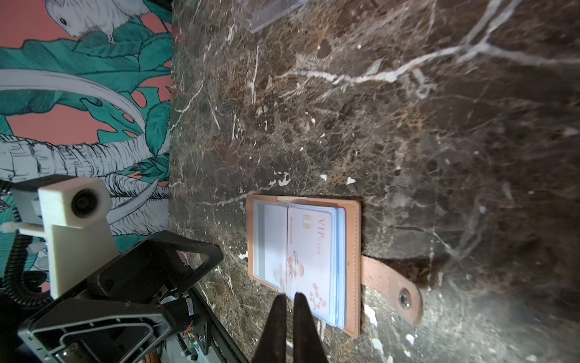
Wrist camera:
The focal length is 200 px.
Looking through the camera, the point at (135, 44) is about 59.4 centimeters away.
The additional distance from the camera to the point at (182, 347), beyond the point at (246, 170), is 18.4 centimeters.
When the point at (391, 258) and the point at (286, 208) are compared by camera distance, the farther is the point at (286, 208).
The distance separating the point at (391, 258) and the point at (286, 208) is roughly 11.0 centimeters.
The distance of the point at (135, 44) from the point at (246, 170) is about 61.0 centimeters.
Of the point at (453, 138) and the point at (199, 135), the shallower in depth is the point at (453, 138).
